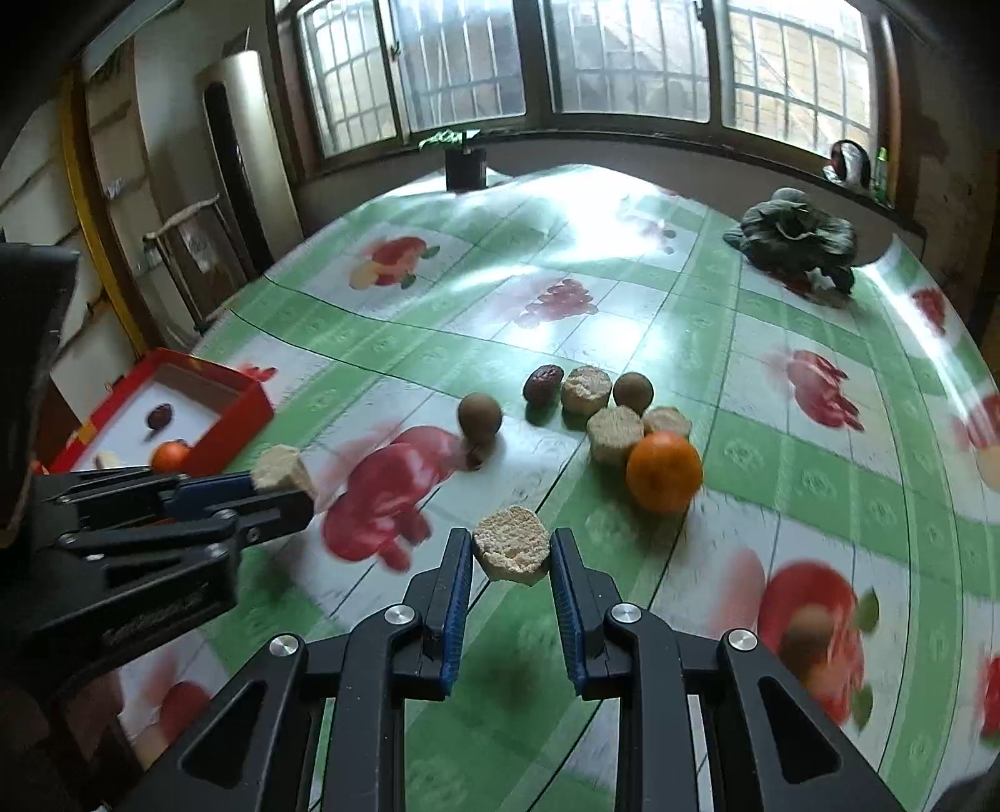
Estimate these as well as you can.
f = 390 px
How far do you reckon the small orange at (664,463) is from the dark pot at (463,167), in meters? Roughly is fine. About 0.50 m.
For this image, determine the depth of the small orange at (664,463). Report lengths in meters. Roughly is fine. About 0.14 m.
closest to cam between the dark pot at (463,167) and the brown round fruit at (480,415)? The brown round fruit.
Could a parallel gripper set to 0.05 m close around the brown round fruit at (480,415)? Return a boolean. True
